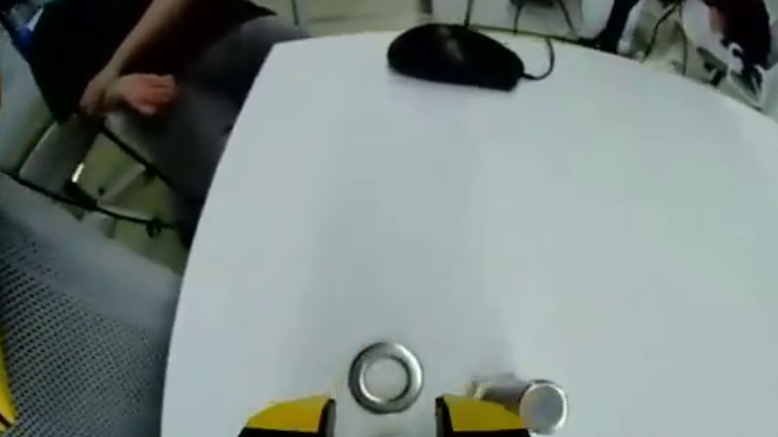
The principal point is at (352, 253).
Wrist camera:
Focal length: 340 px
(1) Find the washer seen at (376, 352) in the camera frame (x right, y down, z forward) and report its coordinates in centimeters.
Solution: (0.4, 5.1, 16.5)
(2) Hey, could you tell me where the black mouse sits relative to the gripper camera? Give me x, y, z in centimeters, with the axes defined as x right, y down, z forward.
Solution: (5.8, -16.1, 23.9)
